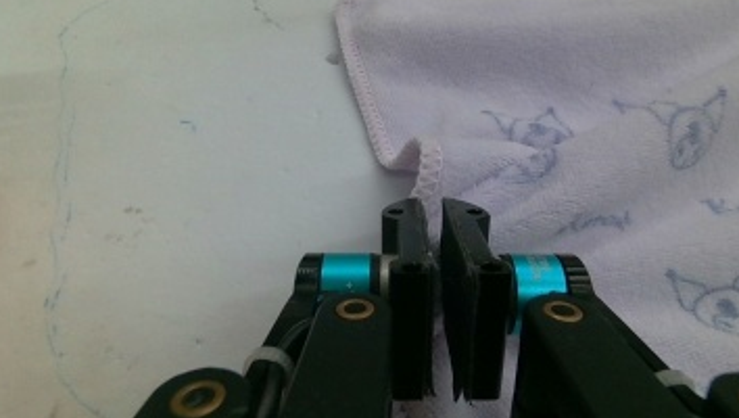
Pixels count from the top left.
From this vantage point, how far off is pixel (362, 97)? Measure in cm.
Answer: 16.0 cm.
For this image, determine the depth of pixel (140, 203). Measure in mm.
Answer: 129 mm.
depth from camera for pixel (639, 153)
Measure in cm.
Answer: 13.2 cm.
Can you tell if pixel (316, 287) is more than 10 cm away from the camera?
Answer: No.
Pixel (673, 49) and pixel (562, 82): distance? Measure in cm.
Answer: 5.2 cm.
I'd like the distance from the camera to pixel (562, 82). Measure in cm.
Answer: 16.7 cm.
